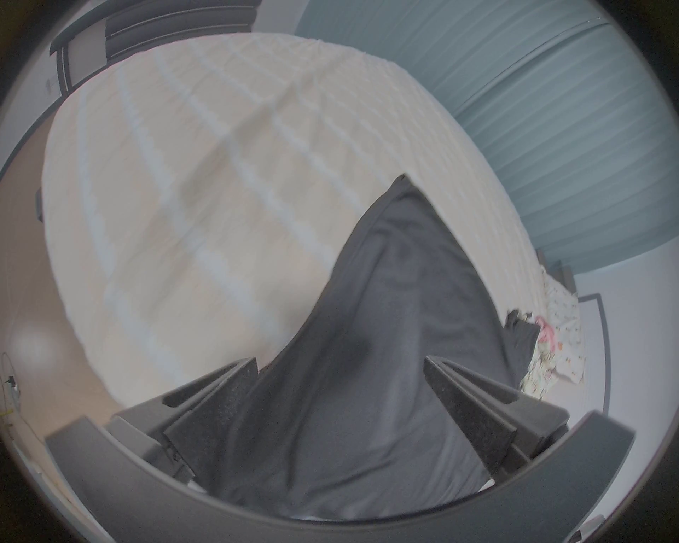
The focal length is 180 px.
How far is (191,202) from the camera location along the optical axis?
0.120 metres

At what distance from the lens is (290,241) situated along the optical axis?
15.4 cm

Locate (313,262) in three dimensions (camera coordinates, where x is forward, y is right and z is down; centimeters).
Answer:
(15.9, -2.2, -0.7)

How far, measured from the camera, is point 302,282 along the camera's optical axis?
0.492 ft

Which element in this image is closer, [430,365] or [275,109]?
[430,365]

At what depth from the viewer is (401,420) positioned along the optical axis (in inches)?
6.01

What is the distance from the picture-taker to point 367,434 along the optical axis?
134 mm

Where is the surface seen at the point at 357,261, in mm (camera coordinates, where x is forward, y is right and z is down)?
(175, 17, -9)

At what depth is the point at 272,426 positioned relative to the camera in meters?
0.104

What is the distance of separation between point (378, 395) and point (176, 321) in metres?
0.178

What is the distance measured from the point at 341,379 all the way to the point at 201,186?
0.659 ft

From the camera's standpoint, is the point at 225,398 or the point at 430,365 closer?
the point at 225,398

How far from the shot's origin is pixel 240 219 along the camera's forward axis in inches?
5.45

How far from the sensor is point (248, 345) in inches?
4.71

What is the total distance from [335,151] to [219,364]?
25.0 centimetres

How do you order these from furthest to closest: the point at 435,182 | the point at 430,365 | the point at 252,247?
the point at 435,182, the point at 252,247, the point at 430,365

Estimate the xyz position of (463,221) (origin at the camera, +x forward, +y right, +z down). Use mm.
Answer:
(320, 250, -101)

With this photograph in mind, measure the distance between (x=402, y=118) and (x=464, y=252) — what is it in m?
0.345

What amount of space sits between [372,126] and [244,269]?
12.28 inches

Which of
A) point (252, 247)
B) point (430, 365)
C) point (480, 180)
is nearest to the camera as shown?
point (430, 365)

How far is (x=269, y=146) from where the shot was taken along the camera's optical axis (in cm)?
16.5

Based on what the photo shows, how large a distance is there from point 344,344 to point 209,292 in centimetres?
11.3

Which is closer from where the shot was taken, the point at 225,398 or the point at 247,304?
the point at 225,398
